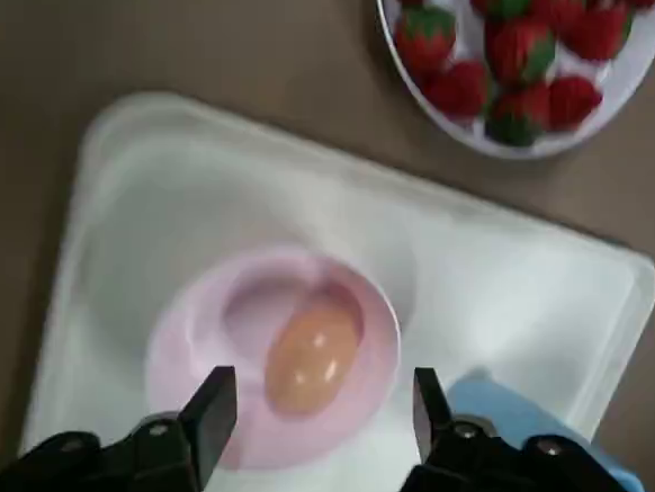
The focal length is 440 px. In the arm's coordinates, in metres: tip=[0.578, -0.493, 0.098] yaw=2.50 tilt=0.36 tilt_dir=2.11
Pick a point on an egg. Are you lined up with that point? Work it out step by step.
Egg: pixel (311, 358)
Going straight down, the gripper lands at: (289, 311)
Gap right in the image ≈ 0.006 m
Gap up in the image ≈ -0.018 m
Image right, in the arm's axes = (cos(yaw), sin(yaw)) = (cos(2.50), sin(2.50)) = (-0.801, 0.598)
Image up, in the arm's axes = (-sin(yaw), cos(yaw)) = (-0.598, -0.801)
Move = gap right × image right + gap up × image up = 0.006 × (-0.801, 0.598) + (-0.018) × (-0.598, -0.801) = (0.006, 0.018) m
New position = tip + move = (0.578, -0.493) + (0.006, 0.018) = (0.584, -0.475) m
Length of the move = √(0.006² + 0.018²) = 0.019 m
Lined up (within 0.02 m)? 0.019 < 0.02, so yes
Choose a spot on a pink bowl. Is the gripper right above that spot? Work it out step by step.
Pink bowl: pixel (189, 318)
Going straight down, the gripper lands at: (289, 311)
Gap right in the image ≈ -0.048 m
Gap up in the image ≈ 0.005 m
Image right, in the arm's axes = (cos(yaw), sin(yaw)) = (cos(2.50), sin(2.50)) = (-0.801, 0.598)
Image up, in the arm's axes = (-sin(yaw), cos(yaw)) = (-0.598, -0.801)
Move = gap right × image right + gap up × image up = -0.048 × (-0.801, 0.598) + 0.005 × (-0.598, -0.801) = (0.035, -0.033) m
New position = tip + move = (0.578, -0.493) + (0.035, -0.033) = (0.613, -0.526) m
Length of the move = √(0.035² + (-0.033)²) = 0.048 m
Lined up (within 0.02 m)? 0.048 ≥ 0.02, so no
